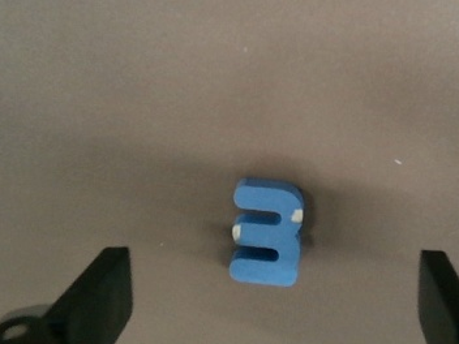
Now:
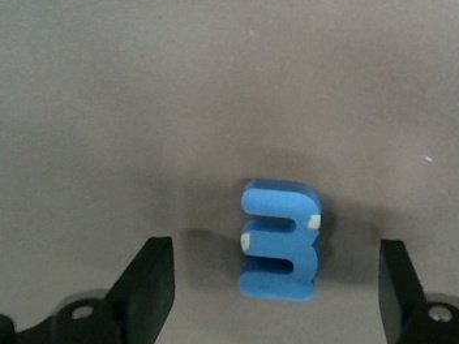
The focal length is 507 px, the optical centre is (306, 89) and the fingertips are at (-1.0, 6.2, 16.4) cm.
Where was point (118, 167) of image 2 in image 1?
[123, 165]
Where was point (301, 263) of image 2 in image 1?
[285, 252]
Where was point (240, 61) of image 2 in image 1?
[235, 74]
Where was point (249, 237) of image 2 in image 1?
[240, 229]
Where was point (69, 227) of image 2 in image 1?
[78, 218]
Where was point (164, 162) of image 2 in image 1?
[165, 161]
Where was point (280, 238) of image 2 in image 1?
[267, 230]
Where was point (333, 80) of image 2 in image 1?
[316, 91]
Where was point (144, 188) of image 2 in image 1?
[145, 184]
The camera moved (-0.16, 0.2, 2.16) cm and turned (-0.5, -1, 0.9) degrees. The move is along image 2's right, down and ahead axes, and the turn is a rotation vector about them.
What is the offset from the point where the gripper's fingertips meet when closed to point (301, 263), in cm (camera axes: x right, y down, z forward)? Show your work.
Match in image 1: (285, 252)
Lens distortion: small
With the camera's turn undone = (285, 252) rotated by (0.5, 1, -0.9) degrees = (296, 247)
Parallax in y = 247 - 263 = -16 px
Pixels from centre = 247 - 89 = 158 px
Depth = (focal length × move down - pixels from centre × move ahead) / parallax = (507 × 0.2 - 158 × 2.16) / (-16) = (101.4 - 341.28) / (-16) = -239.88 / (-16) = 15.0 cm
Right of the camera = (x - centre x) × depth / focal length = (301 - 306) × 15.0 / 507 = -0.1 cm
Down from the camera = (y - centre y) × depth / focal length = (263 - 89) × 15.0 / 507 = 5.1 cm
From the fingertips = (right, down, depth) - fingertips = (-0.1, 5.1, 15.0) - (-1.0, 6.2, 16.4) = (0.9, -1.1, -1.4) cm
Between the fingers? maybe
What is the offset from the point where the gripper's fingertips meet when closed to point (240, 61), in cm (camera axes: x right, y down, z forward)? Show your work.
Match in image 1: (235, 74)
Lens distortion: small
With the camera's turn undone = (235, 74) rotated by (0.5, 1, -0.9) degrees = (244, 71)
Parallax in y = 71 - 61 = 10 px
Pixels from centre = 71 - 89 = -18 px
Depth = (focal length × move down - pixels from centre × move ahead) / parallax = (507 × 0.2 - (-18) × 2.16) / 10 = (101.4 - (-38.88)) / 10 = 140.28 / 10 = 14.0 cm
Right of the camera = (x - centre x) × depth / focal length = (240 - 306) × 14.0 / 507 = -1.8 cm
Down from the camera = (y - centre y) × depth / focal length = (61 - 89) × 14.0 / 507 = -0.8 cm
From the fingertips = (right, down, depth) - fingertips = (-1.8, -0.8, 14.0) - (-1.0, 6.2, 16.4) = (-0.8, -7.0, -2.4) cm
Between the fingers? no
